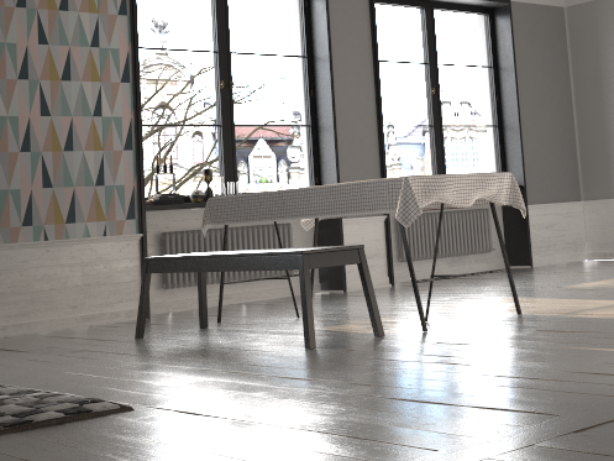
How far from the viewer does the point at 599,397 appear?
3331 millimetres

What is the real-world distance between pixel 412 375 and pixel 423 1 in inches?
257

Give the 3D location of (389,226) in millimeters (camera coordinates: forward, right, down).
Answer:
(9411, 708, -31)

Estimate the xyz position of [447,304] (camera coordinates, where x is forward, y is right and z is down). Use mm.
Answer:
(7068, 903, 474)

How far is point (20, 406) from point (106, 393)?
383 millimetres

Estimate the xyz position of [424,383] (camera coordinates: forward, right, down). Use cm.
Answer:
(390, 41, 53)

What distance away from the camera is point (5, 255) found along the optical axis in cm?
746

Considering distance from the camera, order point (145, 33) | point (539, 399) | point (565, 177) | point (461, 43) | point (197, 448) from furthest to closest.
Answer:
point (461, 43) → point (145, 33) → point (565, 177) → point (539, 399) → point (197, 448)

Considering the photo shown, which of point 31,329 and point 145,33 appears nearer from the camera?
point 31,329

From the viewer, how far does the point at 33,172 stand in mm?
7588

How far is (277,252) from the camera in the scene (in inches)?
216

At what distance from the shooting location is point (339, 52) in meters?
9.19

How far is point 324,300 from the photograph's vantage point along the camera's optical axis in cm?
830

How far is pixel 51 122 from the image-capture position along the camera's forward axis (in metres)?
7.67

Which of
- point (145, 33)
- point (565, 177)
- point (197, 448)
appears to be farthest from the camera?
point (145, 33)

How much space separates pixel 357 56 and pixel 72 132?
8.82 ft

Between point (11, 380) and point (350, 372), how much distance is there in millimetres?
1611

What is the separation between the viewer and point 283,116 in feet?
154

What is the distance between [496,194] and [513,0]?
16.8 ft

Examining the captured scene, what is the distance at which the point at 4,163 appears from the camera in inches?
294

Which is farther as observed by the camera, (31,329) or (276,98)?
(276,98)

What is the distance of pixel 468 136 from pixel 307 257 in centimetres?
4926
